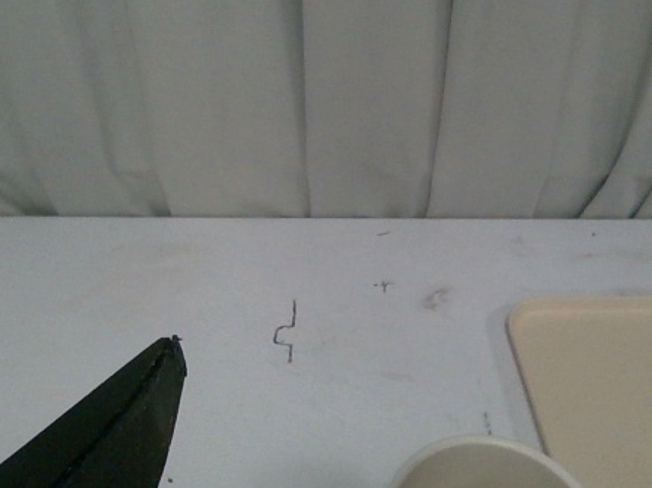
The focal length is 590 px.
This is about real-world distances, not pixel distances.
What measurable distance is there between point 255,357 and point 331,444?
0.097 m

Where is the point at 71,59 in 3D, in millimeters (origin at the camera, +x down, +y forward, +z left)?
(-153, 489, 211)

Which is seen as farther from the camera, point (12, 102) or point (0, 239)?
point (0, 239)

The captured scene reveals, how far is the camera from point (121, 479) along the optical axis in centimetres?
8.3

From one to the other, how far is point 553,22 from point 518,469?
342 millimetres

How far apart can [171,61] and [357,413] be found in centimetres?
31.5

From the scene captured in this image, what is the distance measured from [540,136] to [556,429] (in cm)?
26.3

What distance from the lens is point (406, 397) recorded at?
41.5 centimetres

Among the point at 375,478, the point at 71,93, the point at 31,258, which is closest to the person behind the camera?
the point at 375,478

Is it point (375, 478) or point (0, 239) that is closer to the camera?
point (375, 478)

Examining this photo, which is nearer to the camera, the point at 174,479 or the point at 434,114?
the point at 174,479

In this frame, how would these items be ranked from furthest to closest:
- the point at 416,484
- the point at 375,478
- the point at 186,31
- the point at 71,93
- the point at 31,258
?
the point at 31,258 → the point at 71,93 → the point at 186,31 → the point at 375,478 → the point at 416,484

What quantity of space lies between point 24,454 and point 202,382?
14.49 inches

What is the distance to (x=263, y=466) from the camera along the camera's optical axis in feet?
1.221

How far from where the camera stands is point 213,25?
46.6cm

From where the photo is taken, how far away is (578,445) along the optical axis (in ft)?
1.230

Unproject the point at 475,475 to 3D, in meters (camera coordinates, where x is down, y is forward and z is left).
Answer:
(0.115, 0.296, -0.075)

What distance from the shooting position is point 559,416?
0.395 meters

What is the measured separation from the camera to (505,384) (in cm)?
42.1

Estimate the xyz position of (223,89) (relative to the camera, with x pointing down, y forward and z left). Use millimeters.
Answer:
(-133, 503, 88)

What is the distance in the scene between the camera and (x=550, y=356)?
1.451 ft

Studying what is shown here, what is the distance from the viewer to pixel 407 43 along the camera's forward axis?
46.8cm

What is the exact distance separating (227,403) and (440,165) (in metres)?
0.286
